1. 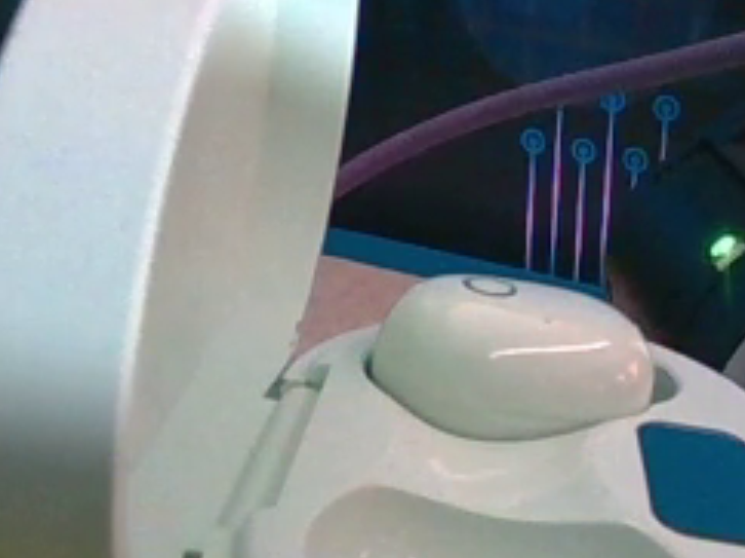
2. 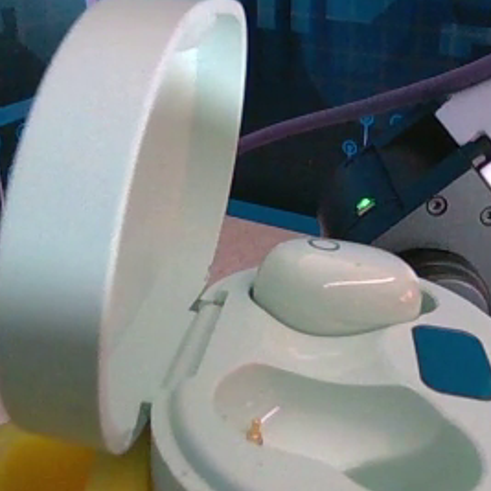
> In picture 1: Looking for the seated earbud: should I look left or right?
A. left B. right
B
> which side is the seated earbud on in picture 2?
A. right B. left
A
